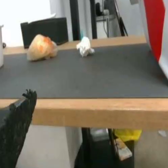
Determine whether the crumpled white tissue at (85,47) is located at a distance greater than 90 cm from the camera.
No
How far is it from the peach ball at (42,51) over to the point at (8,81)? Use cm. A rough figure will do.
17 cm
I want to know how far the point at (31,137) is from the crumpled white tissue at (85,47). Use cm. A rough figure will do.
88 cm
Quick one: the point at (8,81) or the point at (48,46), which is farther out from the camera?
The point at (48,46)
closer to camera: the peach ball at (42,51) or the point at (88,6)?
The peach ball at (42,51)
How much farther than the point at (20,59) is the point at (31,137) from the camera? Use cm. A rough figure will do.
61 cm
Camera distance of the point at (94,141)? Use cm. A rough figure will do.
137 cm
